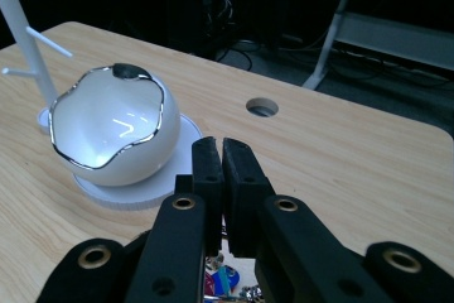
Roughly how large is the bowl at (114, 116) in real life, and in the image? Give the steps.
Real span ≈ 12.2 cm
Edge pixels: (70, 168), (163, 84)
Span in the image = √((163 - 70)² + (168 - 84)²) = 125 px
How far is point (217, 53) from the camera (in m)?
1.901
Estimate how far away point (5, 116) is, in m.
0.419
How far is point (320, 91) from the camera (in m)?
1.593
